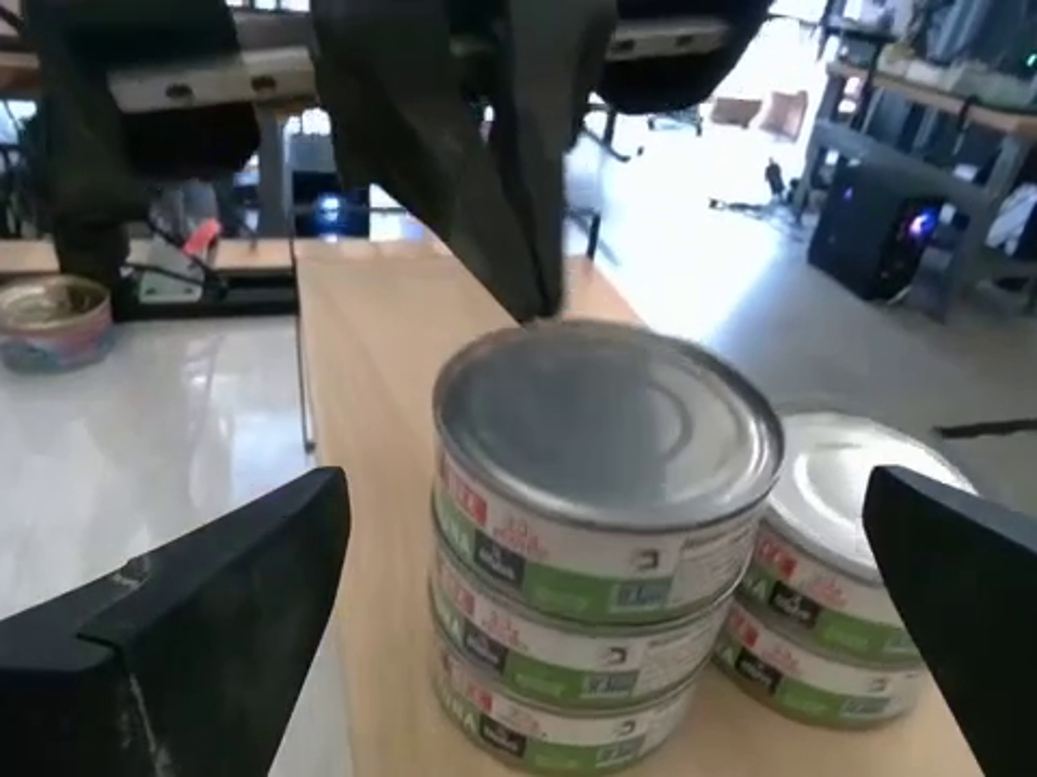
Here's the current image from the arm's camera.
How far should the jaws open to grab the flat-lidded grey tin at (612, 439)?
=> 3.0 inches
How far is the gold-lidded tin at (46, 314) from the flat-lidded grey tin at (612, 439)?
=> 23.4 inches
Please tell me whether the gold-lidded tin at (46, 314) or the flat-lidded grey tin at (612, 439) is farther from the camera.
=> The gold-lidded tin
